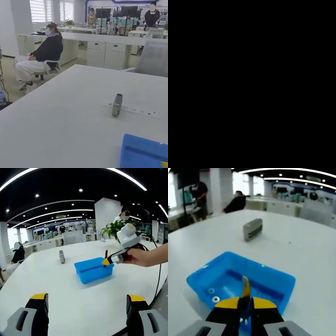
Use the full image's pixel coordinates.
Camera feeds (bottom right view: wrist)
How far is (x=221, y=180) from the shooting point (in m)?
3.035

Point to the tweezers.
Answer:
(244, 289)

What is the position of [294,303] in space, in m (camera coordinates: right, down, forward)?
(0.090, 0.107, 0.176)

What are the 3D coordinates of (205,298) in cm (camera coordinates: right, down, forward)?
(-7.1, 7.3, 13.3)

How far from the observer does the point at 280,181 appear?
4513mm

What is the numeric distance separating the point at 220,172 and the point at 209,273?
416.0 centimetres

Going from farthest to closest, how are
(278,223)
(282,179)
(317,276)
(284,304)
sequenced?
1. (282,179)
2. (278,223)
3. (317,276)
4. (284,304)

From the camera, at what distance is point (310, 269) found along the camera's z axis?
0.260 meters

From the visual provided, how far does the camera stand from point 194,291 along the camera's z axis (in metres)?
0.191

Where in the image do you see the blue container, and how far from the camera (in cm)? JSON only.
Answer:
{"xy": [234, 279], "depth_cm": 23.1}

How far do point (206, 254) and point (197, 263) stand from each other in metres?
0.050

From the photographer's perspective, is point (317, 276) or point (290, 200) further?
point (290, 200)

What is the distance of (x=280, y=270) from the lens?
262 millimetres

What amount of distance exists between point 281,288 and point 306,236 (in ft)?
1.250

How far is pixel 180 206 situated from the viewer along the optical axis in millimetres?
3028

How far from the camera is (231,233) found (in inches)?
18.50

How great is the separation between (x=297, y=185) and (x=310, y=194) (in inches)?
35.27

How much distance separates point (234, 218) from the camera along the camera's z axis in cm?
71.8

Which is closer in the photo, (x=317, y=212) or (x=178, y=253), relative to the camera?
(x=178, y=253)
